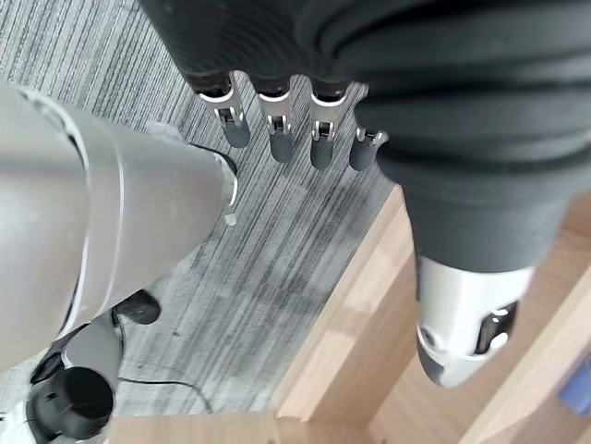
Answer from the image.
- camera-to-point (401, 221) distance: 0.702 metres
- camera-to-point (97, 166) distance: 0.116 metres
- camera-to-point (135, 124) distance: 0.510 metres
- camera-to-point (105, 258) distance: 0.124 metres
